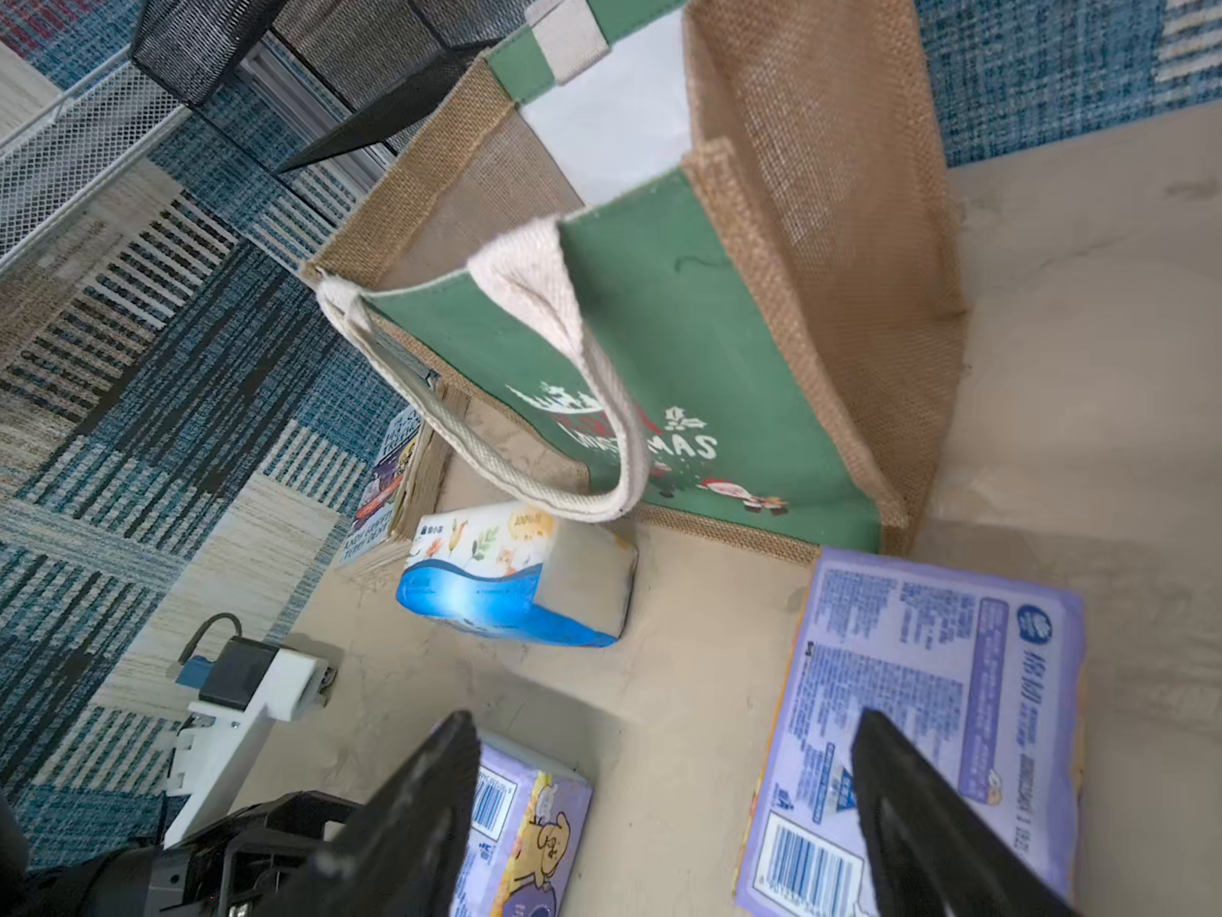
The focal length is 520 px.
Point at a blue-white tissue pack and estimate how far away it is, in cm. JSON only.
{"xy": [518, 575], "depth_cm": 29.0}
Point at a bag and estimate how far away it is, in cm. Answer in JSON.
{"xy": [716, 332], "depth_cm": 17.0}
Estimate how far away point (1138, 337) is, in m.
0.267
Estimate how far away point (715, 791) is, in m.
0.268
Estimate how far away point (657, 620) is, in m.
0.337
